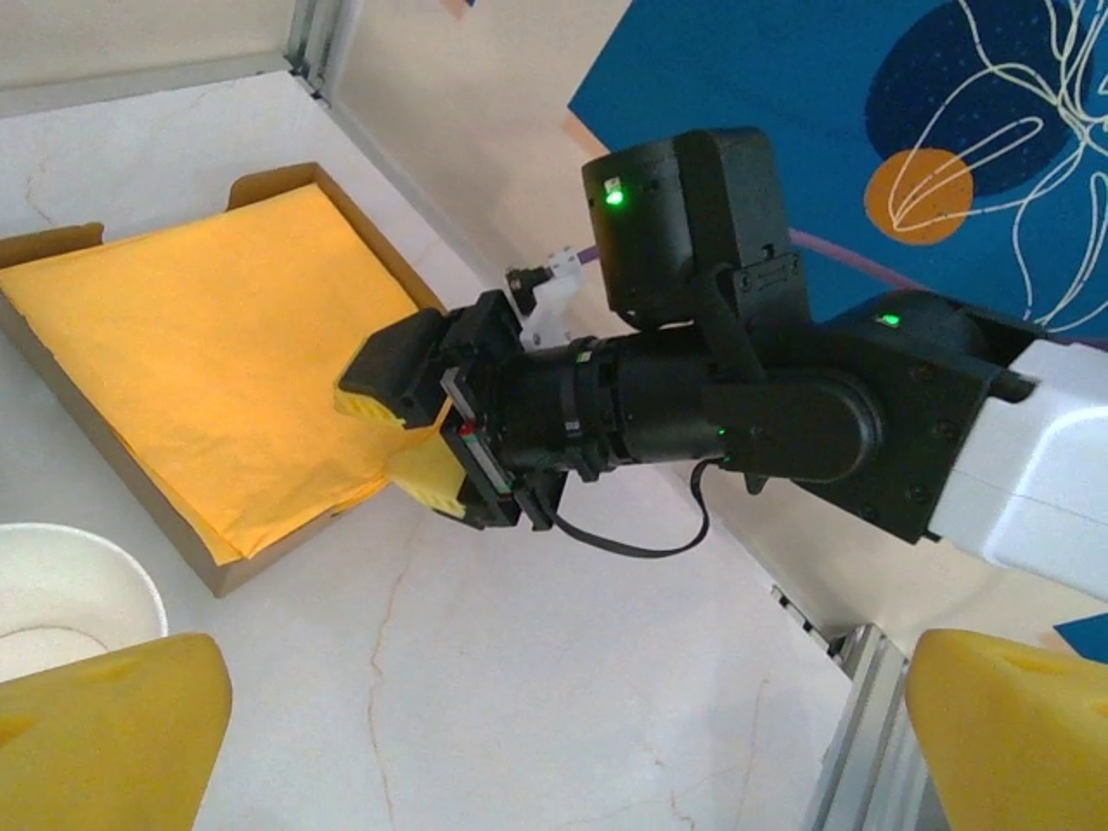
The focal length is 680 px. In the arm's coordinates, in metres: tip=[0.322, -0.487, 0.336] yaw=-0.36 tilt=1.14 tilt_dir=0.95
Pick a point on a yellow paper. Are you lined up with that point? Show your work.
Yellow paper: pixel (210, 333)
Spot straight below the gripper: below the picture
Gap right in the picture ≈ -0.086 m
Gap up in the picture ≈ 0.240 m
Picture right, in the arm's axes = (cos(yaw), sin(yaw)) = (cos(-0.36), sin(-0.36)) = (0.936, -0.352)
Picture up, in the arm's axes = (-sin(yaw), cos(yaw)) = (0.352, 0.936)
Move = gap right · picture right + gap up · picture up = -0.086 · (0.936, -0.352) + 0.240 · (0.352, 0.936) = (0.004, 0.255) m
Target = tip + move = (0.322, -0.487) + (0.004, 0.255) = (0.326, -0.232) m
Distance to move = √(0.004² + 0.255²) = 0.255 m
Lined up (within 0.02 m)? 0.255 ≥ 0.02, so no
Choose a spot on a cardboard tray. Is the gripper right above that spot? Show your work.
Cardboard tray: pixel (264, 186)
Spot straight below the gripper: below the picture
Gap right in the picture ≈ -0.087 m
Gap up in the picture ≈ 0.359 m
Picture right, in the arm's axes = (cos(yaw), sin(yaw)) = (cos(-0.36), sin(-0.36)) = (0.936, -0.352)
Picture up, in the arm's axes = (-sin(yaw), cos(yaw)) = (0.352, 0.936)
Move = gap right · picture right + gap up · picture up = -0.087 · (0.936, -0.352) + 0.359 · (0.352, 0.936) = (0.045, 0.367) m
Target = tip + move = (0.322, -0.487) + (0.045, 0.367) = (0.367, -0.120) m
Distance to move = √(0.045² + 0.367²) = 0.370 m
Lined up (within 0.02 m)? 0.370 ≥ 0.02, so no
